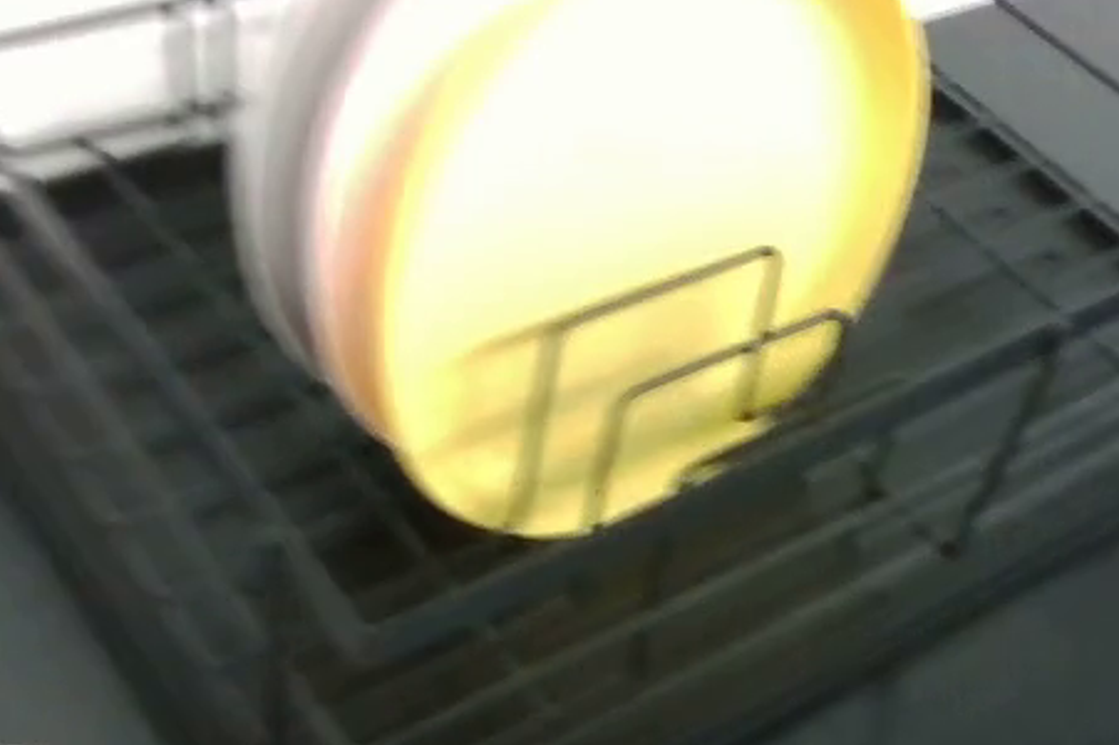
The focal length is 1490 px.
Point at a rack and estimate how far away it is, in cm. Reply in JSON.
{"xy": [410, 699], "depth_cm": 44.7}
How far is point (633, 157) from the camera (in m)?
0.418
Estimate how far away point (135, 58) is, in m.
0.538
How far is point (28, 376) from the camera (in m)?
0.501
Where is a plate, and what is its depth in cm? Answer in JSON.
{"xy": [658, 120], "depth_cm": 41.5}
